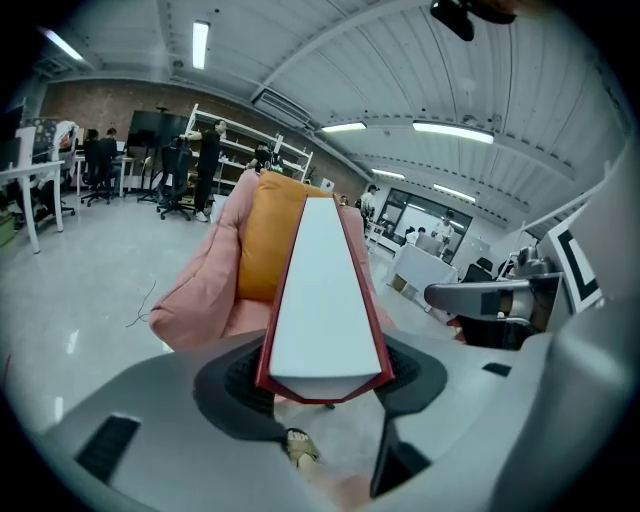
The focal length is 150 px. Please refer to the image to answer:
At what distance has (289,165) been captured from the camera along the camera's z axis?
138.86 inches

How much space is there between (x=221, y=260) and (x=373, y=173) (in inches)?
227.82

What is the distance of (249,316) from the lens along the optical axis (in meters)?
0.415

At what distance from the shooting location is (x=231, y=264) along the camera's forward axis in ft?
1.360

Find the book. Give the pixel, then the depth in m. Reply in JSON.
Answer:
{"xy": [325, 301], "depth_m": 0.092}

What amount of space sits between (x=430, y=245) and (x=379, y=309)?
2125 mm

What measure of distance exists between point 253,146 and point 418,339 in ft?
13.751

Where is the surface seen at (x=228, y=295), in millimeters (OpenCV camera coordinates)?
(-249, 106, 364)

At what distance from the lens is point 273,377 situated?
6.5 centimetres

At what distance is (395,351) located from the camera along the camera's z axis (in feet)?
0.233

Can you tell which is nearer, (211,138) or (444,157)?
(211,138)

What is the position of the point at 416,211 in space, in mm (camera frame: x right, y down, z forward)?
(3207, -1504, 4483)

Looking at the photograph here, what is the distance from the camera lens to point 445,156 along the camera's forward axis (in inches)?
93.06

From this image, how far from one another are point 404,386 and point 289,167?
442.3 centimetres

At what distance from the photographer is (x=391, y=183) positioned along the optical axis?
16.551ft

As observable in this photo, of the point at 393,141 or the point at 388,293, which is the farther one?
the point at 393,141

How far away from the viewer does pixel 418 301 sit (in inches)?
84.62

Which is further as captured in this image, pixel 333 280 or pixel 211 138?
pixel 211 138
